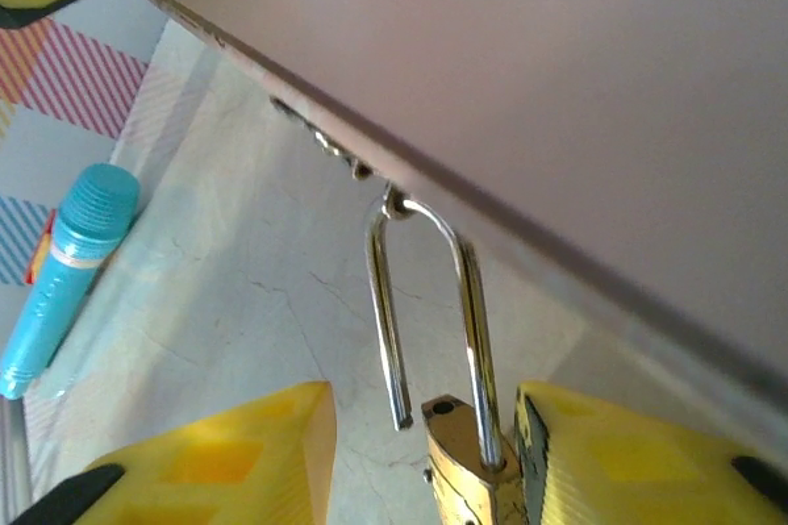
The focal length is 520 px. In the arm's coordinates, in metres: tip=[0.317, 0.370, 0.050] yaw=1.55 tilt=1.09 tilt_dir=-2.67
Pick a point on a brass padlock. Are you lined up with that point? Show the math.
Brass padlock: at (471, 473)
Spot straight below the gripper: (478, 410)
Error right in the image ≈ 0.002 m
Error up in the image ≈ -0.011 m
Image right, in the arm's axes = (cos(yaw), sin(yaw)) = (cos(1.55), sin(1.55)) = (0.021, 1.000)
Image up, in the arm's axes = (-sin(yaw), cos(yaw)) = (-1.000, 0.021)
Move = error right × image right + error up × image up = 0.002 × (0.021, 1.000) + (-0.011) × (-1.000, 0.021) = (0.011, 0.002) m
Target = tip + move = (0.317, 0.370) + (0.011, 0.002) = (0.328, 0.372) m
Distance to move = √(0.011² + 0.002²) = 0.011 m
Lined up (within 0.02 m)? 0.011 < 0.02, so yes
